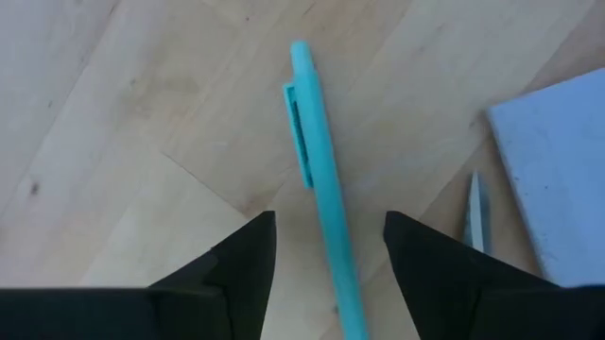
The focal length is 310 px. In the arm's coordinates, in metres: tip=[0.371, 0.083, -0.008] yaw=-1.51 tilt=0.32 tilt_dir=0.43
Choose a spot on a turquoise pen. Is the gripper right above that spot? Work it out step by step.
Turquoise pen: at (319, 179)
Spot straight below the gripper: (333, 226)
Gap right in the image ~ -0.004 m
Gap up in the image ~ 0.017 m
Image right, in the arm's axes = (cos(yaw), sin(yaw)) = (cos(-1.51), sin(-1.51)) = (0.061, -0.998)
Image up, in the arm's axes = (-sin(yaw), cos(yaw)) = (0.998, 0.061)
Move = gap right * image right + gap up * image up = -0.004 * (0.061, -0.998) + 0.017 * (0.998, 0.061) = (0.017, 0.005) m
New position = tip + move = (0.371, 0.083) + (0.017, 0.005) = (0.388, 0.088) m
Length of the move = sqrt(0.017**2 + 0.005**2) = 0.018 m
Lined up (within 0.02 m)? 0.018 < 0.02, so yes
